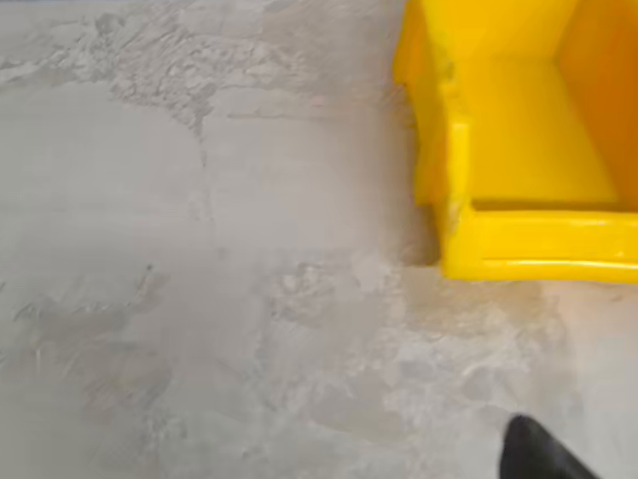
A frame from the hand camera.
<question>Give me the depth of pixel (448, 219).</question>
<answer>I'd estimate 26.4 centimetres.</answer>
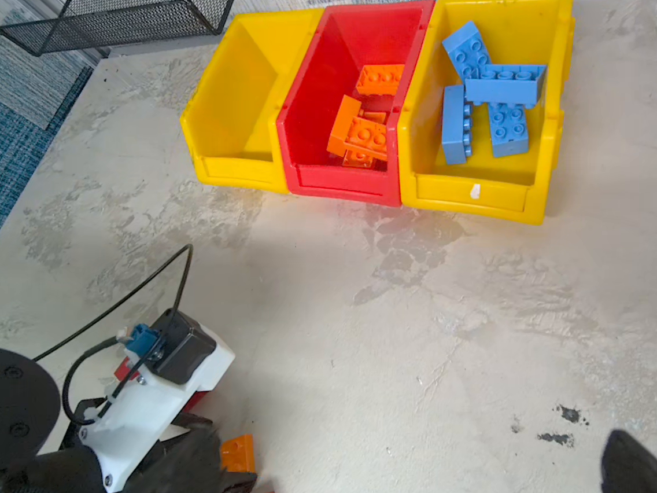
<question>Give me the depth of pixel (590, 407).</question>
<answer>I'd estimate 24.2 centimetres.</answer>
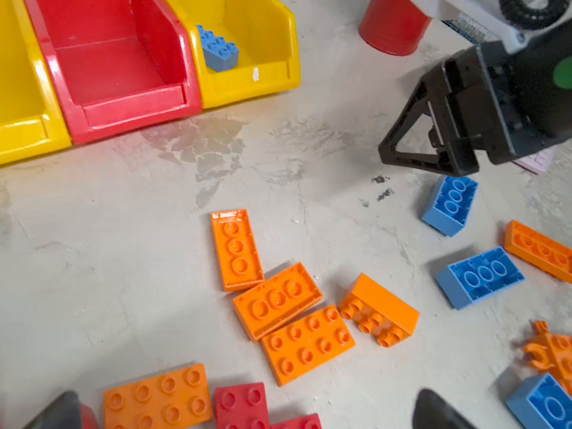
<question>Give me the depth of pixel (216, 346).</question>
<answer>I'd estimate 24.1 centimetres.</answer>
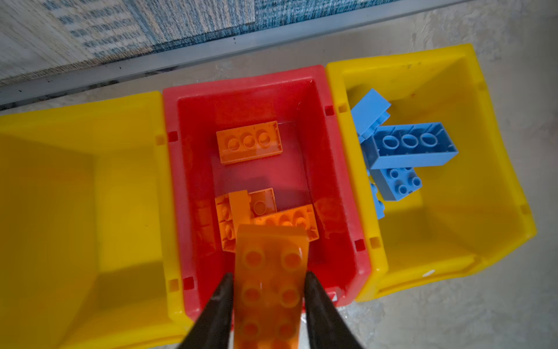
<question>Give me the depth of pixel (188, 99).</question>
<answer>I'd estimate 14.0 centimetres.</answer>
